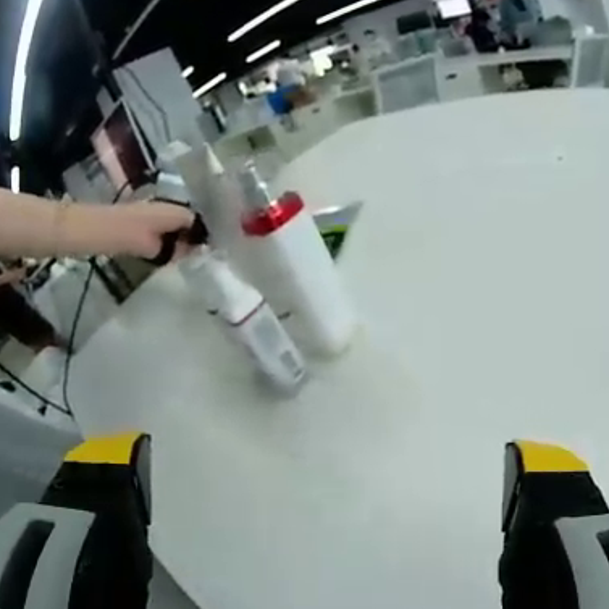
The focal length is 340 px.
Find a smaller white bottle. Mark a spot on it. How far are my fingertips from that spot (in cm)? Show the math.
Where the fingertips would meet: at (345, 422), depth: about 12.8 cm
Smaller white bottle: at (228, 298), depth: about 20.9 cm
Forward = object depth - fingertip depth = 20.9 - 12.8 = 8.1 cm
Right of the fingertips: about -6.7 cm
Down from the fingertips: about -4.6 cm
Total distance = sqrt(forward^2 + right^2 + down^2) = sqrt(8.1^2 + (-6.7)^2 + (-4.6)^2) = 11.5 cm
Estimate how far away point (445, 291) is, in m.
0.275
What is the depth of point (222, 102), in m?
4.709
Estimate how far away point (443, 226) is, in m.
0.355
